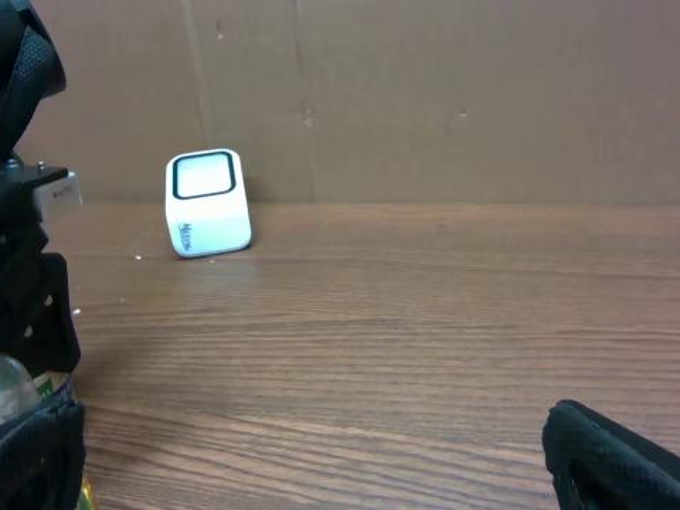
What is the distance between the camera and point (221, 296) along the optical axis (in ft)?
1.471

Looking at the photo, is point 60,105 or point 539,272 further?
point 60,105

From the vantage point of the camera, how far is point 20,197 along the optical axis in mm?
246

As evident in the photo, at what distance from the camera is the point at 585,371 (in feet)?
1.094

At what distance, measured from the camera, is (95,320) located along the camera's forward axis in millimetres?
425

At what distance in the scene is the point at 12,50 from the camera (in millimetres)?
189

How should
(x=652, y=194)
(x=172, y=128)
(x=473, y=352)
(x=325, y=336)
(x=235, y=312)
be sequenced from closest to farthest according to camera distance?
(x=473, y=352)
(x=325, y=336)
(x=235, y=312)
(x=652, y=194)
(x=172, y=128)

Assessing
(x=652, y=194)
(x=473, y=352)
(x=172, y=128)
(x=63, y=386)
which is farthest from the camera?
(x=172, y=128)

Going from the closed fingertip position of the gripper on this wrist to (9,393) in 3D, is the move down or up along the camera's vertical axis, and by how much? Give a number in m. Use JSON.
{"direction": "down", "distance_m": 0.024}

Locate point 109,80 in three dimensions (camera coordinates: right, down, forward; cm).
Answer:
(-31.6, -24.0, 61.6)

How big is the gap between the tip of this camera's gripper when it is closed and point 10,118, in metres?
0.209

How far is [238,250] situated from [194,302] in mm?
106

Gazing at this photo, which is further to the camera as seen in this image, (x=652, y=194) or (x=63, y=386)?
(x=652, y=194)

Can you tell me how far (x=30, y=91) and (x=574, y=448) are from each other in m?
0.241

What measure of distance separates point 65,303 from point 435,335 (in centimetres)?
27.0

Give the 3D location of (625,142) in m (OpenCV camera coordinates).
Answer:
(0.328, -0.130, 0.535)

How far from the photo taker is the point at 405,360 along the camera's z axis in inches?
13.96

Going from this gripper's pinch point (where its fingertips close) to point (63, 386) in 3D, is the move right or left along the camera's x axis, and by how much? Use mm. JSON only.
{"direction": "left", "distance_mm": 180}

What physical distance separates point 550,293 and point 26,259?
0.401m

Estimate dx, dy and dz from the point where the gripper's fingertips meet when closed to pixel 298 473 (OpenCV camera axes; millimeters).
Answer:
(-22, 97, 180)

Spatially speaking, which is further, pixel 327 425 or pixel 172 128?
pixel 172 128

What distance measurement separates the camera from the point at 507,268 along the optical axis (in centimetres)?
46.0

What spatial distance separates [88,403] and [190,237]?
0.217m

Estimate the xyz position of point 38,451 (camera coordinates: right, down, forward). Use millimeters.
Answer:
(-53, 34, 78)

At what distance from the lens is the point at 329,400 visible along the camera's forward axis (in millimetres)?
324

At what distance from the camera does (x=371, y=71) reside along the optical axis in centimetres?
54.8

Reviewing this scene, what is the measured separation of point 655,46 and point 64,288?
1.933 ft
